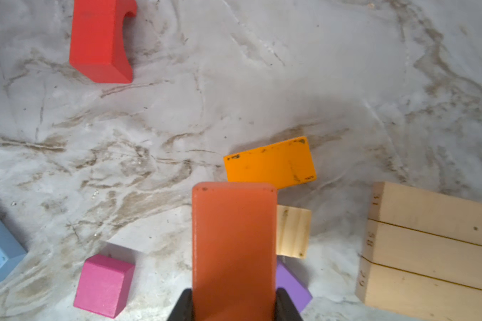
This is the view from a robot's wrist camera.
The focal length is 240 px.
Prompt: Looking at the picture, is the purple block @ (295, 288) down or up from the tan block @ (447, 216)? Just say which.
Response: down

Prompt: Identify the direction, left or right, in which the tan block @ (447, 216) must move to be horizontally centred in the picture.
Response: left

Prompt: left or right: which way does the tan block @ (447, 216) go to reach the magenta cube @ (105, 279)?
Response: left

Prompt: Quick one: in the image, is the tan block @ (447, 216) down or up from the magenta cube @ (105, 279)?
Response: up

